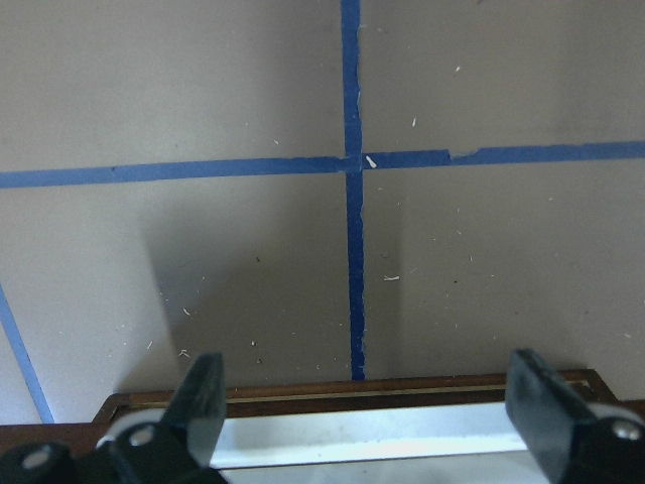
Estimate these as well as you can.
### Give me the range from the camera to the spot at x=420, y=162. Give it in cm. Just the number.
27.2

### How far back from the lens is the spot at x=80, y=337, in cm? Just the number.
32.7

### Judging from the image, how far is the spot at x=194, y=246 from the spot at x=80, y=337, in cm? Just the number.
11.3

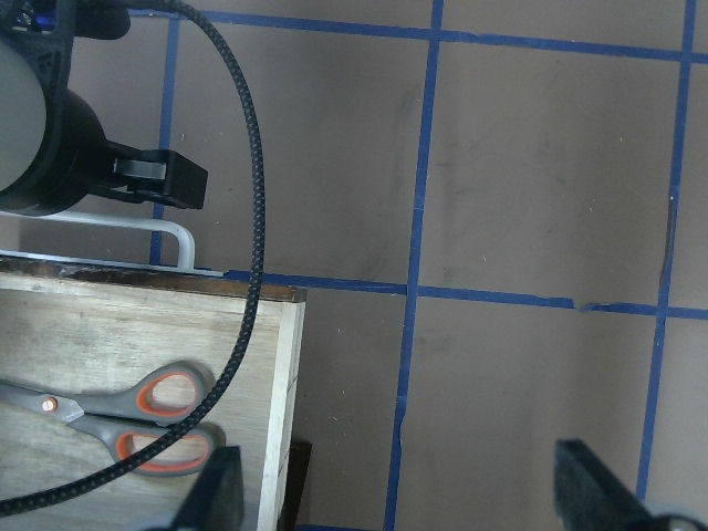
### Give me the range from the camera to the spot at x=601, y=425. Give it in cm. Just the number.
49.0

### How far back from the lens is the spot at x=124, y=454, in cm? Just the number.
35.9

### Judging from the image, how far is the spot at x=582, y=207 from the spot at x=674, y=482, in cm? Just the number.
28.1

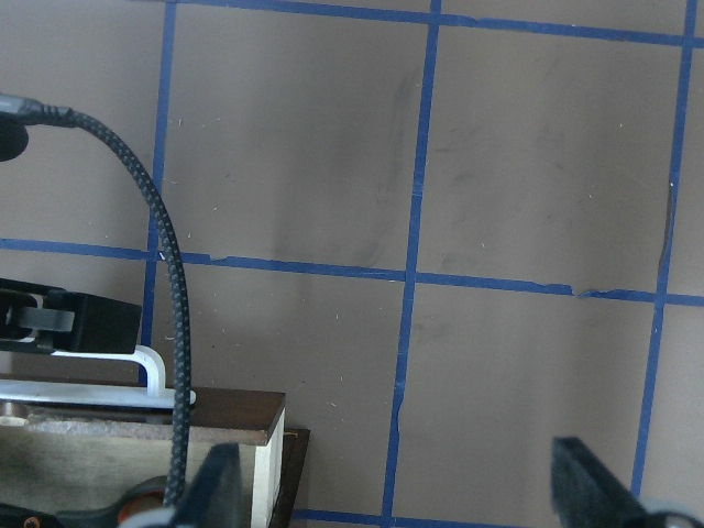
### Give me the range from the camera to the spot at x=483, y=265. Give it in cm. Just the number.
48.1

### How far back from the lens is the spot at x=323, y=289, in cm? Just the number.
48.3

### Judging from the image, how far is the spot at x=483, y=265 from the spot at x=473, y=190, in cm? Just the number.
7.1

